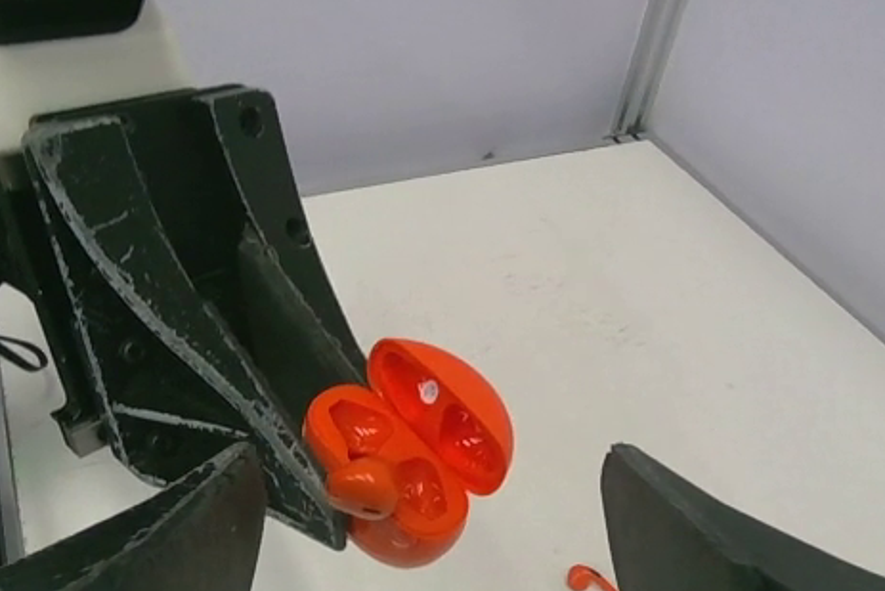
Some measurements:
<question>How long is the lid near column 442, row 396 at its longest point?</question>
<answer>about 43 mm</answer>
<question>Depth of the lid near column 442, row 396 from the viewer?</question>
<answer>about 178 mm</answer>
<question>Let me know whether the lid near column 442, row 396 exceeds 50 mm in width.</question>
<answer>no</answer>
